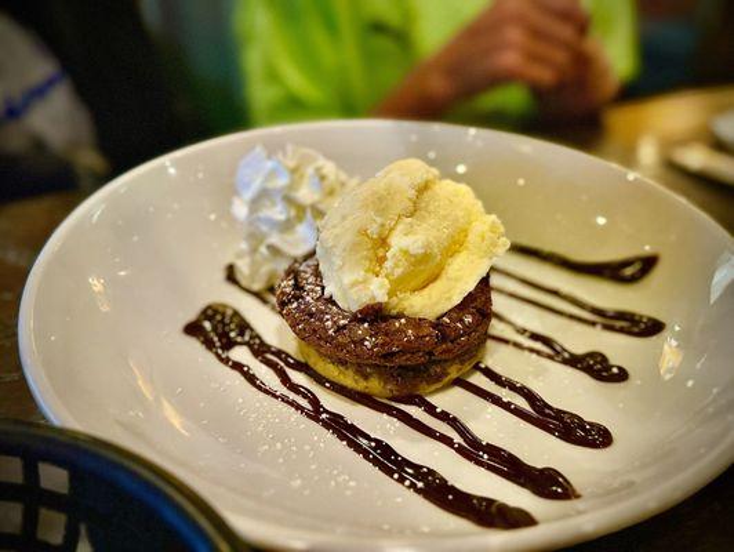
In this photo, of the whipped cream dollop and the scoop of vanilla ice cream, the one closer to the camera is the scoop of vanilla ice cream.
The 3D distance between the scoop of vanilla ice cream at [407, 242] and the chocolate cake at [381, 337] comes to 3.5 centimetres.
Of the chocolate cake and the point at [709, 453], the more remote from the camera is the chocolate cake.
